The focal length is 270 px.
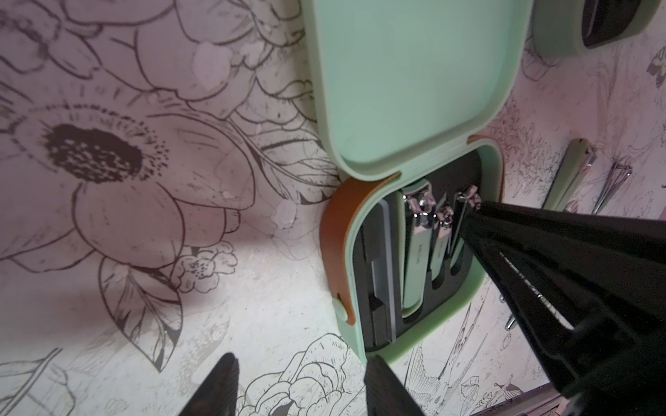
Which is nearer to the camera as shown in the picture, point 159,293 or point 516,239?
point 159,293

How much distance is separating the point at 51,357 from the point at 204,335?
0.162 ft

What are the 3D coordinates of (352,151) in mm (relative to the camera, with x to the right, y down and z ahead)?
(7, -20, 106)

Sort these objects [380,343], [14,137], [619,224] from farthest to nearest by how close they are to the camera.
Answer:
[380,343], [619,224], [14,137]

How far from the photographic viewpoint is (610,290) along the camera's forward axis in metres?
0.12

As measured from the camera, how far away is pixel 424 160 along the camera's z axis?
0.407 feet

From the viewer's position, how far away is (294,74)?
0.10m

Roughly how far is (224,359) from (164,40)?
93 millimetres

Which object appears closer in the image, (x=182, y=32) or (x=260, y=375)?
(x=182, y=32)

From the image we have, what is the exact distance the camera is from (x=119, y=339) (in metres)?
0.09

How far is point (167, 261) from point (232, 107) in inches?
2.23

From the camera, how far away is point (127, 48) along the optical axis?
0.07m

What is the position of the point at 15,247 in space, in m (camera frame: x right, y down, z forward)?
(-0.091, 0.010, 0.068)

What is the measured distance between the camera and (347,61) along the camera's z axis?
0.305 feet

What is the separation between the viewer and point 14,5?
0.186 feet

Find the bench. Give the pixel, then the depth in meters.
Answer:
[53,313], 0.077 meters

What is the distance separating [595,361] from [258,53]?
173 millimetres

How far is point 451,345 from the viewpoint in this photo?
24.6 centimetres
